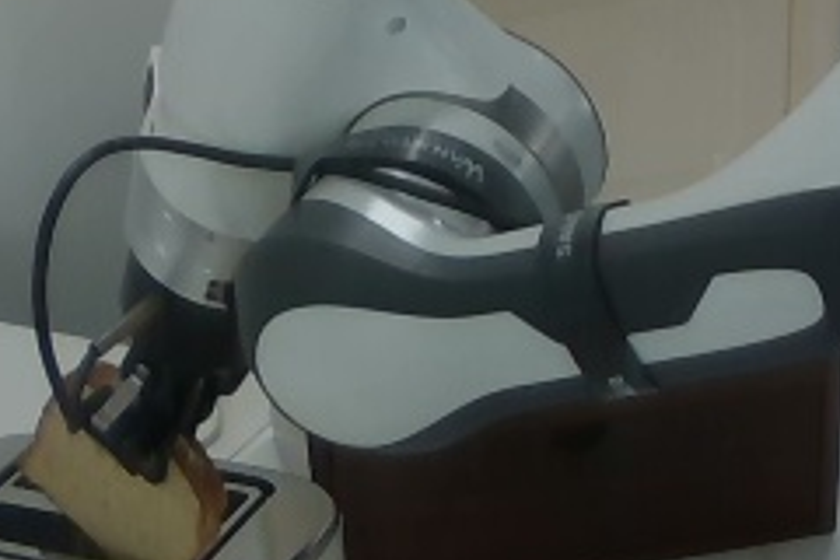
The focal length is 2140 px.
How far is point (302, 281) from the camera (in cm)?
74.6
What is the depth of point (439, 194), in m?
0.76
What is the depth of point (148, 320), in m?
0.93
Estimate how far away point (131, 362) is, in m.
0.96
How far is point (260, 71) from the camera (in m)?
0.79
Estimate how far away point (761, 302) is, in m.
0.69
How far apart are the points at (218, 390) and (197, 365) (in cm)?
7.2
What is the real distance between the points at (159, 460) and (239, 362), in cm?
11.1
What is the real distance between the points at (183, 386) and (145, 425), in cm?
5.1
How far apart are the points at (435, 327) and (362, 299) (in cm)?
2.8
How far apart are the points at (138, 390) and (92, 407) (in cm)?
2.2
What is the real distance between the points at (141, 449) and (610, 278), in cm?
35.3
